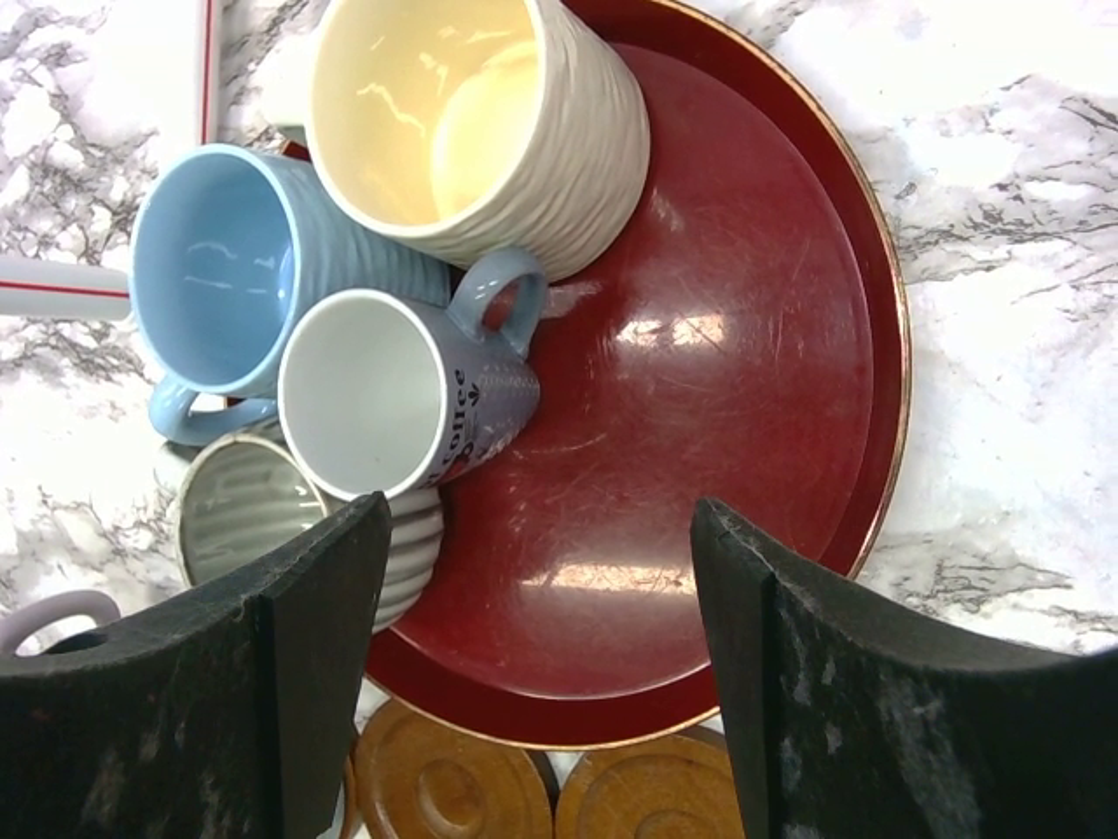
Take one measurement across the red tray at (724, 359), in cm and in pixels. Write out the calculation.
Real size ~ 25.9 cm
Edge pixels: (576, 746), (783, 71)
Size in the image = sqrt((783 - 576)**2 + (746 - 71)**2) = 706 px
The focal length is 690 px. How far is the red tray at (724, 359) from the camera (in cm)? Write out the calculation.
Depth = focal length * real size / size in the image = 690 * 25.9 / 706 = 25.3 cm
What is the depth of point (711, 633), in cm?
12.7
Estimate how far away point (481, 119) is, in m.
0.289
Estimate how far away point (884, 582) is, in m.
0.246
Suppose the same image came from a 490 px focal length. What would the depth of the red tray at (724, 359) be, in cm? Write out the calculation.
Depth = focal length * real size / size in the image = 490 * 25.9 / 706 = 18.0 cm
